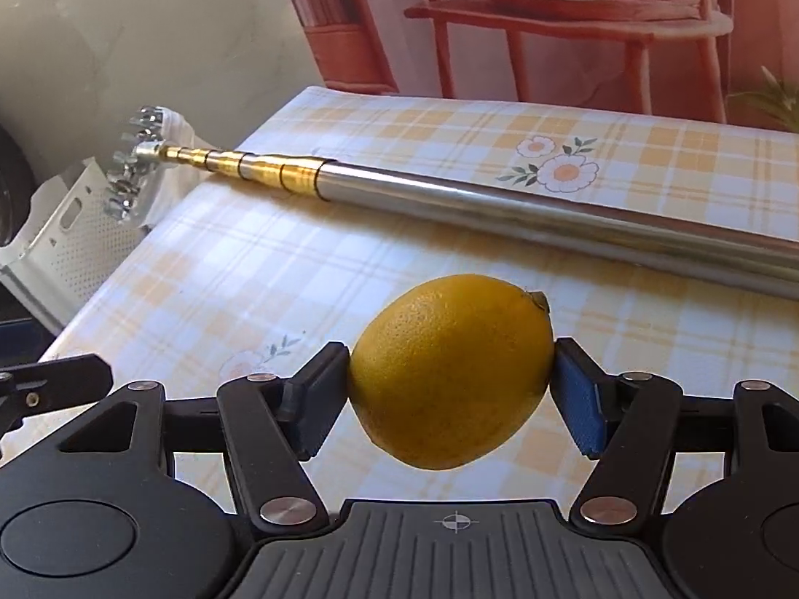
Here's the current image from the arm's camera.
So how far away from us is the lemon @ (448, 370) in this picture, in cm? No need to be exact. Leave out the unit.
11
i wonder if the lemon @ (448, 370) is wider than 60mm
No.
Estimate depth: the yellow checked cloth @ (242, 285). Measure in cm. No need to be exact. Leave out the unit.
34
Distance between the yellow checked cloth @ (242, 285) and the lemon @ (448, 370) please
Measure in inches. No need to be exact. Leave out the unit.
10
